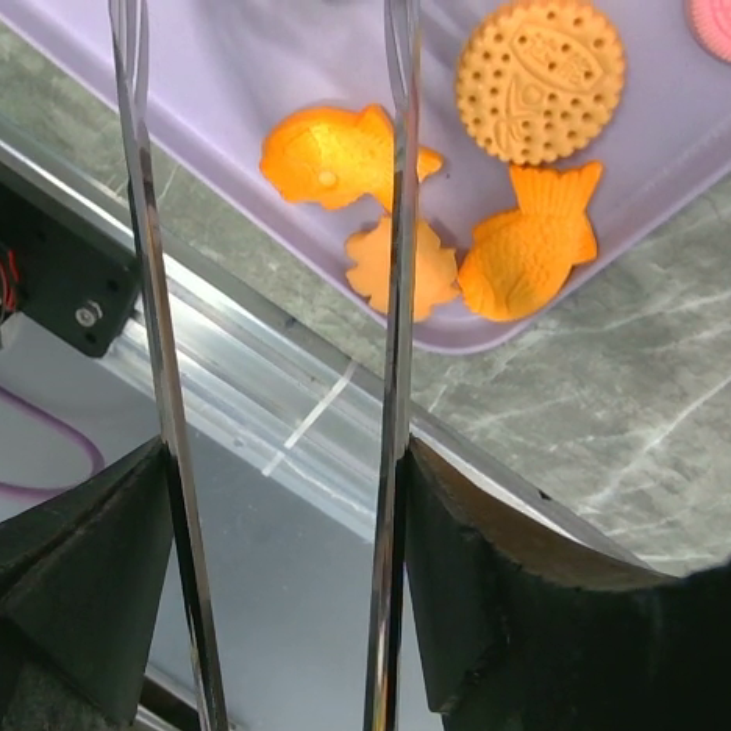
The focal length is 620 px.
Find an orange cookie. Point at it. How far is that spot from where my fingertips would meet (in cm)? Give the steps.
Where the fingertips would meet: at (286, 448), depth ≈ 14.9 cm
Orange cookie: at (541, 71), depth ≈ 17.9 cm
Forward = object depth - fingertip depth = 17.9 - 14.9 = 3.0 cm
Right of the fingertips ≈ 7.4 cm
Down from the fingertips ≈ -10.7 cm
Total distance = sqrt(forward^2 + right^2 + down^2) = sqrt(3.0^2 + 7.4^2 + (-10.7)^2) = 13.4 cm
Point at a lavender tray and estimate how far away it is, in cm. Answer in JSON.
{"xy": [236, 63], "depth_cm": 21.5}
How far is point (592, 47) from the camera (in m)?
0.172
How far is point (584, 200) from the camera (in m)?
0.197
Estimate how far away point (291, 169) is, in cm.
21.6
